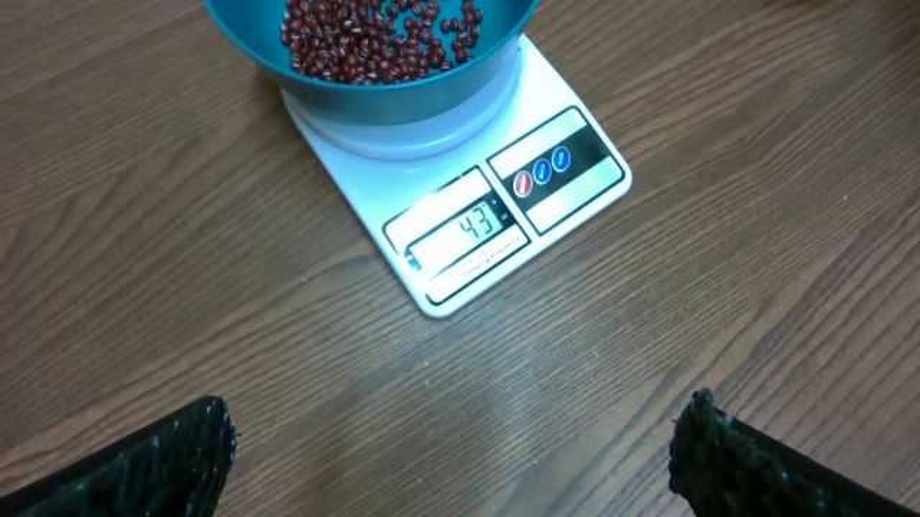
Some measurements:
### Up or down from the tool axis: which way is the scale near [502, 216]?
It's down in the gripper's frame.

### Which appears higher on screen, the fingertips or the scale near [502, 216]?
In the image, the scale near [502, 216] appears higher than the fingertips.

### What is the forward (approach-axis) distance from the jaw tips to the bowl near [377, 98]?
141 mm forward.

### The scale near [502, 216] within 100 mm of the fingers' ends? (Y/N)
N

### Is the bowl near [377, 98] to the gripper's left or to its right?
Should be left.

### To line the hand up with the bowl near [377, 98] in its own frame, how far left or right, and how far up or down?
Move 36 mm left and 46 mm up.

